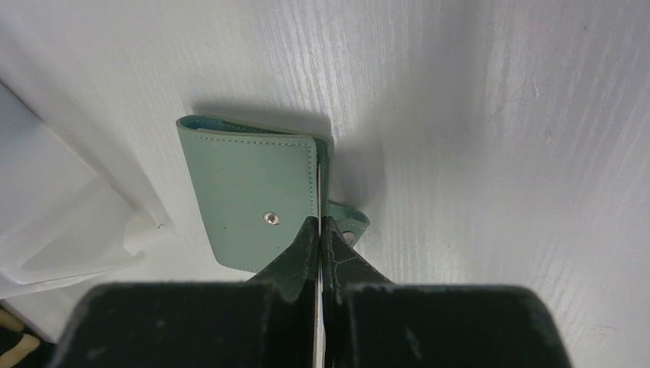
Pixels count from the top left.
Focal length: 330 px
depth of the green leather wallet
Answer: ~17.3 cm.
